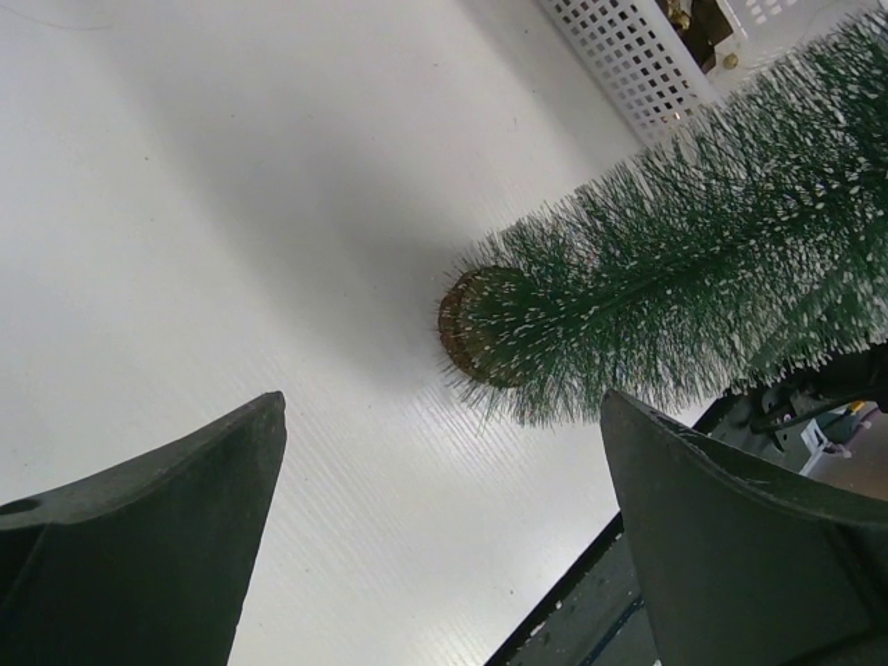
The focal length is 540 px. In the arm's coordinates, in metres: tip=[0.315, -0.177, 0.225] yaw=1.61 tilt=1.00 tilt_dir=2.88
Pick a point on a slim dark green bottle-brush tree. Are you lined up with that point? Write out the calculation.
Slim dark green bottle-brush tree: pixel (719, 264)
Where the gripper would land if it went straight down: (304, 382)
Offset right in the image ~ 0.123 m
Offset up in the image ~ 0.048 m
Image right, in the arm's axes = (cos(yaw), sin(yaw)) = (cos(1.61), sin(1.61)) = (-0.039, 0.999)
Image up, in the arm's axes = (-sin(yaw), cos(yaw)) = (-0.999, -0.039)
Move = offset right * image right + offset up * image up = 0.123 * (-0.039, 0.999) + 0.048 * (-0.999, -0.039) = (-0.053, 0.121) m
Target = tip + move = (0.315, -0.177) + (-0.053, 0.121) = (0.262, -0.056) m
Distance to move = sqrt((-0.053)**2 + 0.121**2) = 0.132 m
Lined up (within 0.02 m)? 0.132 >= 0.02, so no
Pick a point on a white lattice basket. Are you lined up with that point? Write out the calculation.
White lattice basket: pixel (627, 42)
Where the gripper would land if it went straight down: (304, 382)
Offset right in the image ~ 0.216 m
Offset up in the image ~ 0.241 m
Image right, in the arm's axes = (cos(yaw), sin(yaw)) = (cos(1.61), sin(1.61)) = (-0.039, 0.999)
Image up, in the arm's axes = (-sin(yaw), cos(yaw)) = (-0.999, -0.039)
Move = offset right * image right + offset up * image up = 0.216 * (-0.039, 0.999) + 0.241 * (-0.999, -0.039) = (-0.249, 0.206) m
Target = tip + move = (0.315, -0.177) + (-0.249, 0.206) = (0.066, 0.029) m
Distance to move = sqrt((-0.249)**2 + 0.206**2) = 0.323 m
Lined up (within 0.02 m)? 0.323 >= 0.02, so no
